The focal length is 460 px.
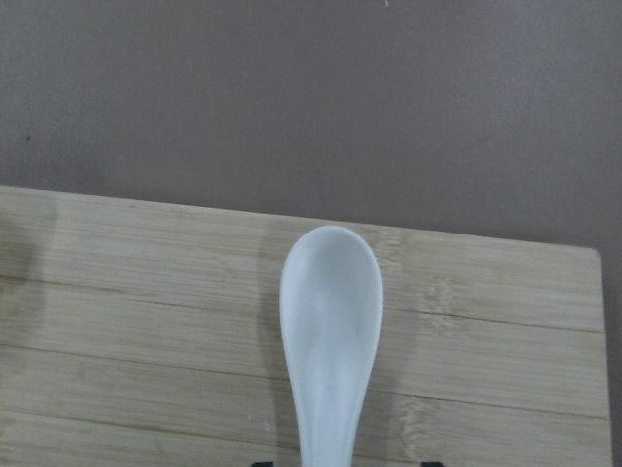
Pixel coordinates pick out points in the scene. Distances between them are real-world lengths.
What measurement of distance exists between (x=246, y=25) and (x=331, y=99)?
0.059 m

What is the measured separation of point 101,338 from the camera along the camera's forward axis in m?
0.175

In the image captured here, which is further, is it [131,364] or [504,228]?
[504,228]

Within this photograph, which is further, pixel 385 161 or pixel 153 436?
pixel 385 161

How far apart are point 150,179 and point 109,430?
10.4 centimetres

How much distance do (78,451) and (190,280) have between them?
7.1 centimetres

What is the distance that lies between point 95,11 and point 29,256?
131 millimetres

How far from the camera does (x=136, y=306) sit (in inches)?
7.01

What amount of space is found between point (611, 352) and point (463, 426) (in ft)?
0.243

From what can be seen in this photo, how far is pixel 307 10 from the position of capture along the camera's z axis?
0.765 feet

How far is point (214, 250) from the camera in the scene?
0.604 ft

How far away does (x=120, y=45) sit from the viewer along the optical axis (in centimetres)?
22.9

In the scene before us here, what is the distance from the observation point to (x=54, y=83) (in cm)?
22.3

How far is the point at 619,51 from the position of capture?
8.90 inches

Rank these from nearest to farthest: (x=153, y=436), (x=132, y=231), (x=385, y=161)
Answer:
(x=153, y=436) < (x=132, y=231) < (x=385, y=161)

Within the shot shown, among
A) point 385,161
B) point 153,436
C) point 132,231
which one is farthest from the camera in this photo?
point 385,161

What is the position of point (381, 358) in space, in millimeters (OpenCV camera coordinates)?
(26, 47, 172)

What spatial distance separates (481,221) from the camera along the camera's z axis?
0.203m

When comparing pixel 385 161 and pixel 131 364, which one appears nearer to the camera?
pixel 131 364

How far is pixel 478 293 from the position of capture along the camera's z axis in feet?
0.587

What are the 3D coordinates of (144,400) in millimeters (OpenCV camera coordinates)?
(-61, 61, 169)

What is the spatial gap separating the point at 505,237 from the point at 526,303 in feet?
0.111

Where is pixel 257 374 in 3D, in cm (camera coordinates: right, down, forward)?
(-2.0, 5.2, 17.1)
